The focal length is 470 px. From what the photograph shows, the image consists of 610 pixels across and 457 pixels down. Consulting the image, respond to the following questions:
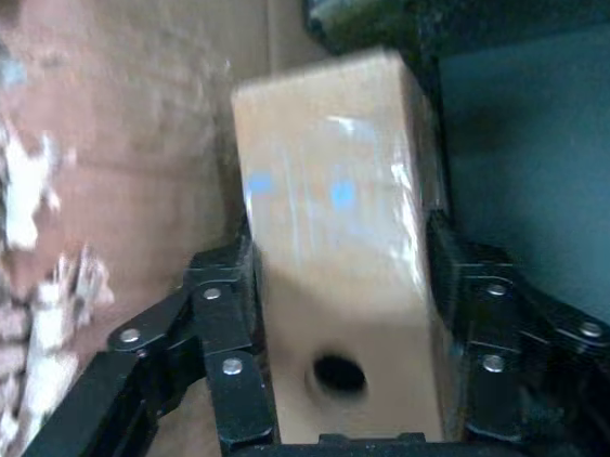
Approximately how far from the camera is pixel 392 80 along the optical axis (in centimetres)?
13.2

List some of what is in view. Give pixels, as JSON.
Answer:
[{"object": "cardboard box", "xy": [331, 173]}]

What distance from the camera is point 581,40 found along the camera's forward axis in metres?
0.265

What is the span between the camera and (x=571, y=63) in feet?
0.878

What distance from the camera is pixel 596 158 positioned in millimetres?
267

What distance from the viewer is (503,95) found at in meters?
0.283
